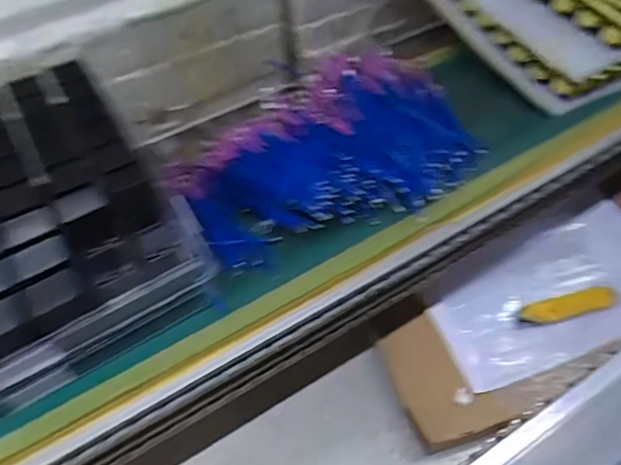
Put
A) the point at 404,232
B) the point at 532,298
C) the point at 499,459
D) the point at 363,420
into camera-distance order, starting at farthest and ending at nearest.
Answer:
the point at 532,298
the point at 363,420
the point at 404,232
the point at 499,459

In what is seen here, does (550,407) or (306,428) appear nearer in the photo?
(550,407)

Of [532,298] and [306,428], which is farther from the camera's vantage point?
[532,298]

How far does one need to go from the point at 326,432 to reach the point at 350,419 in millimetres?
22

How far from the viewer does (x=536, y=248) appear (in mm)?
474

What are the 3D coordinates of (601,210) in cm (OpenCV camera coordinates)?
(29.6, -2.3, 50.3)

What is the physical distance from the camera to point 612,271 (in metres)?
0.462

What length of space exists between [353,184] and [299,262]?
0.070 metres

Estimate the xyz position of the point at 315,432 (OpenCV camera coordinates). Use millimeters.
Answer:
(4, 158, 391)

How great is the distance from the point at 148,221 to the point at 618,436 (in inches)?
11.93

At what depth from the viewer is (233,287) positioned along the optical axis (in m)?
0.346

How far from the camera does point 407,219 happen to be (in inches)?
14.29

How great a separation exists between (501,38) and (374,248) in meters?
0.260

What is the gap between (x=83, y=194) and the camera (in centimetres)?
30.3

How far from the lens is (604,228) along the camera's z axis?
19.36 inches

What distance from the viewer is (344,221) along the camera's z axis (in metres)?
0.347

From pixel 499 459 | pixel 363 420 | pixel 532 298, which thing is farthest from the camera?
pixel 532 298

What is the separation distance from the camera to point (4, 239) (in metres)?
0.286

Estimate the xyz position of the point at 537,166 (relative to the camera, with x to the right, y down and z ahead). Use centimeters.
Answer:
(18.4, -5.3, 40.3)

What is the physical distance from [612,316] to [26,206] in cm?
45.8

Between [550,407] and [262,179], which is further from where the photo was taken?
[262,179]

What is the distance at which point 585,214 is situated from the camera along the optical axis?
497mm

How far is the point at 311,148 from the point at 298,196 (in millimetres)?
48
